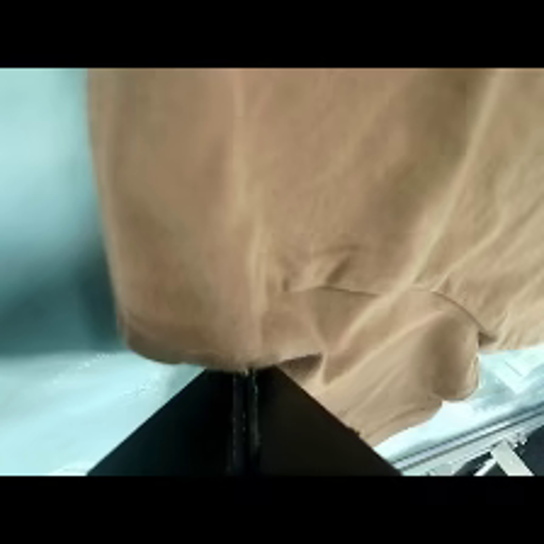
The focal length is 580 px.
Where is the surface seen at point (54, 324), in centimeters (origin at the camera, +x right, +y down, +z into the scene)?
(-4.4, 1.0, 12.9)

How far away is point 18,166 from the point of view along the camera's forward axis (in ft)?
0.327

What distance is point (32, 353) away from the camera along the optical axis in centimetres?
13.2

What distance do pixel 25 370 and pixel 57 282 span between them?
0.086ft

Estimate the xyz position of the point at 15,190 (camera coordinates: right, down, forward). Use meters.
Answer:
(-0.042, -0.016, 0.103)

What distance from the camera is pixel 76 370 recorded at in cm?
14.4

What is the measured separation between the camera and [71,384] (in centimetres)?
14.7

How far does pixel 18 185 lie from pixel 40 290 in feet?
0.086

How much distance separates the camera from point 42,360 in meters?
0.135

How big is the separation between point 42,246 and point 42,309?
1.7 centimetres

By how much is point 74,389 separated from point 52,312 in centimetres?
3.0

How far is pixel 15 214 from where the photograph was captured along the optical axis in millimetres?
106

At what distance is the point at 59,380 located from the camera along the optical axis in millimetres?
143

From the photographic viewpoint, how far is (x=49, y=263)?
0.118 metres

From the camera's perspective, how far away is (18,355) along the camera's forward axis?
0.426 ft

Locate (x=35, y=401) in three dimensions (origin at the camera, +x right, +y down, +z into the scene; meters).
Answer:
(-0.054, 0.030, 0.143)
